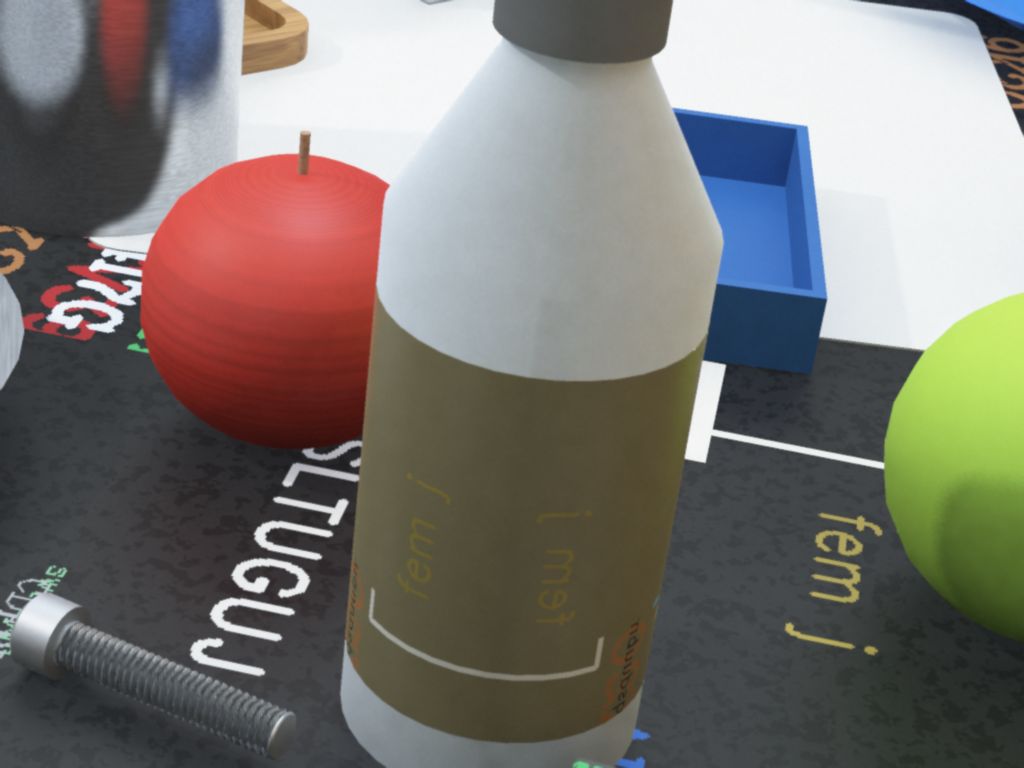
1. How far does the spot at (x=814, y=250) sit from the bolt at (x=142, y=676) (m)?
The distance is about 0.250 metres.
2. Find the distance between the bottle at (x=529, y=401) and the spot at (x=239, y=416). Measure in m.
0.135 metres or so.
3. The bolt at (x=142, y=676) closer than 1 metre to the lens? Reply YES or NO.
YES
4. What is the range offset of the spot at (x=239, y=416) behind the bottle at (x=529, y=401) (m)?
0.118 metres.
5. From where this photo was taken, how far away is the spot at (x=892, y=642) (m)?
Looks like 0.453 metres.
